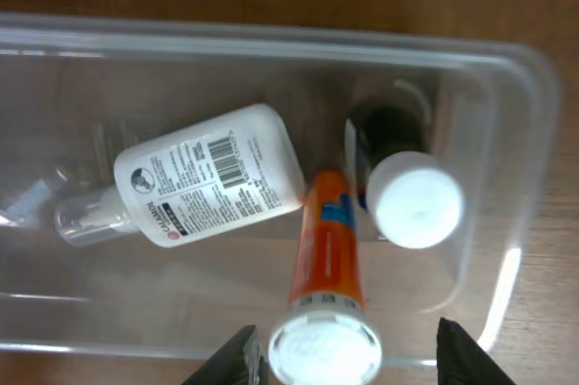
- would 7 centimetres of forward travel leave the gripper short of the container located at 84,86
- yes
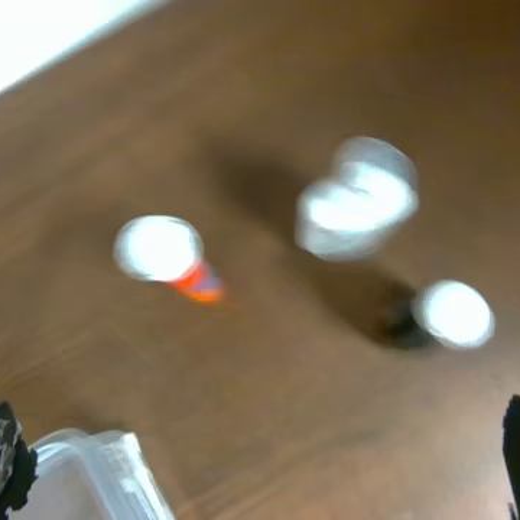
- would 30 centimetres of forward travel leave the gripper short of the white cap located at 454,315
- no
